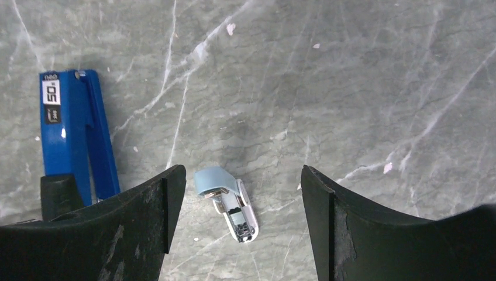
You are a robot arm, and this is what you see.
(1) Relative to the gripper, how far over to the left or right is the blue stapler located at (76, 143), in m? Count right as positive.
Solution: -0.134
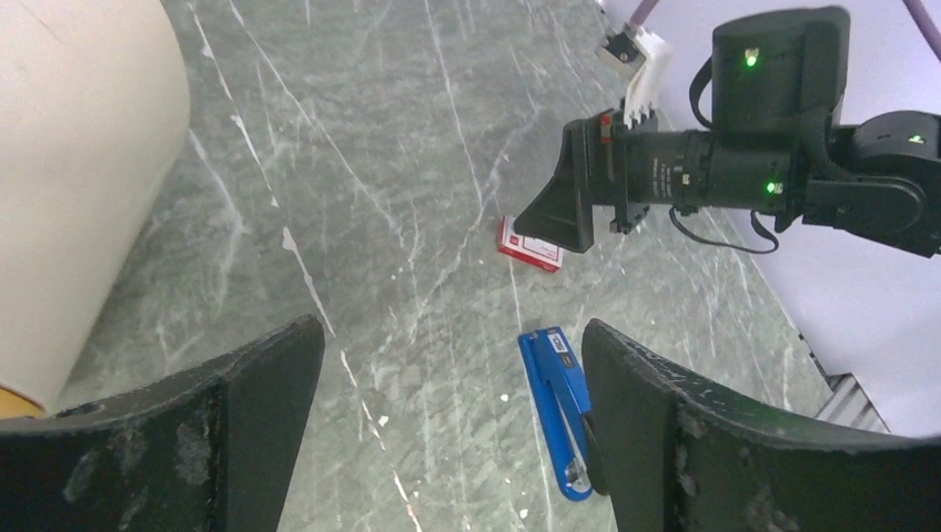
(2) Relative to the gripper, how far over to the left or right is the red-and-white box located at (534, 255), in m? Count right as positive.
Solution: 0.071
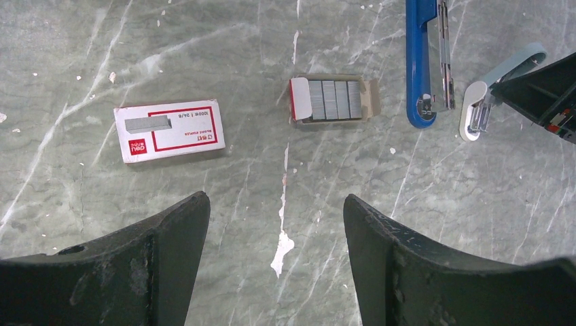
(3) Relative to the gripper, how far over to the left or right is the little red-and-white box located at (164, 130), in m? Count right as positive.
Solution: -0.079
